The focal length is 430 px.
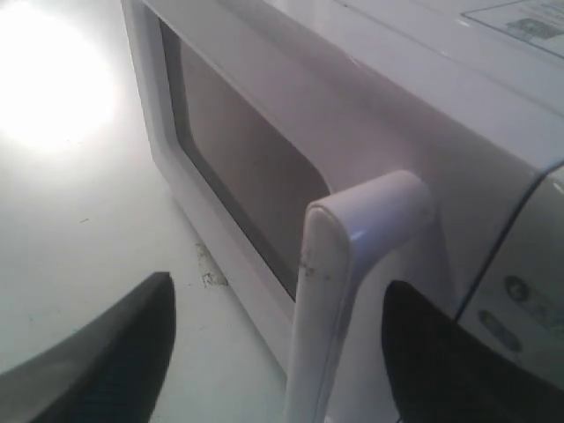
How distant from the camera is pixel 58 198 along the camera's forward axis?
0.41 meters

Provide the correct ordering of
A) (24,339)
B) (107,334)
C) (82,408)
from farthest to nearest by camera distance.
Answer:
(24,339), (107,334), (82,408)

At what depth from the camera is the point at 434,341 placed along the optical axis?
0.09 m

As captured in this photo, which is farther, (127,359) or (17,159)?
(17,159)

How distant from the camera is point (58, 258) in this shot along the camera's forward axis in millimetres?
363

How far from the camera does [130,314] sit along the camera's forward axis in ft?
0.30

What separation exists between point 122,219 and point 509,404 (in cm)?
37.5

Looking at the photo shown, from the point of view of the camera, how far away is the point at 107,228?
0.39 meters

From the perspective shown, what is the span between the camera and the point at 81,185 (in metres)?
0.43

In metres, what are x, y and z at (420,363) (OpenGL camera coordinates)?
(0.029, -0.036, -0.092)

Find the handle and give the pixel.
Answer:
[352, 265]

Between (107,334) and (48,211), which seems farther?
(48,211)

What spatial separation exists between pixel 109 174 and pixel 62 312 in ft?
0.51

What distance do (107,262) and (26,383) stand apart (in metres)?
0.31

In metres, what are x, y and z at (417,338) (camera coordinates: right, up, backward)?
(0.029, -0.031, -0.093)

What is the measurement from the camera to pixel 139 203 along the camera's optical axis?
411 mm

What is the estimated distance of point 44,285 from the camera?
34.4cm
